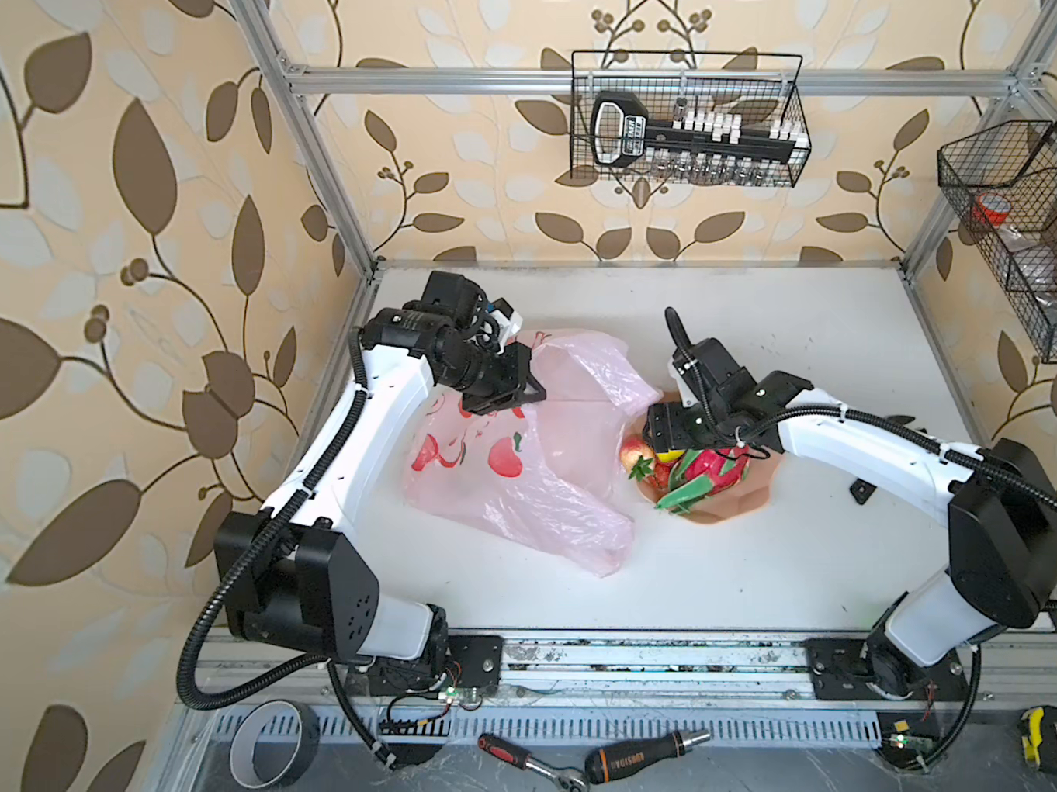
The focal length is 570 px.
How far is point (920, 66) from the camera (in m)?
0.93
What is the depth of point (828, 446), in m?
0.56
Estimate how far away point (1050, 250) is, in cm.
79.7
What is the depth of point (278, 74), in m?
0.91
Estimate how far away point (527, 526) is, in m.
0.76
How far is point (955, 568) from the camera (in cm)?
47.7
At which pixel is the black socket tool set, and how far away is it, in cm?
(692, 143), 85.7 cm
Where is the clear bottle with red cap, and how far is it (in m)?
(1042, 265), 0.802 m
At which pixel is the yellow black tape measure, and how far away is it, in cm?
(1054, 738), 68.1 cm
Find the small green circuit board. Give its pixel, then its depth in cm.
(902, 732), 72.2 cm
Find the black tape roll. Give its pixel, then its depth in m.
(244, 735), 0.677 m
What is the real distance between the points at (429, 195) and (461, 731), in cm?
88.1
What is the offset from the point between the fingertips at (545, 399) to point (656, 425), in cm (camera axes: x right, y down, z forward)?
15.2, 3.6, -0.1
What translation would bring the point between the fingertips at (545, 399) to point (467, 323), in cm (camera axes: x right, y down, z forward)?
-8.0, -10.5, -11.7
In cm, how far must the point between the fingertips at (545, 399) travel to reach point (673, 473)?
23.8
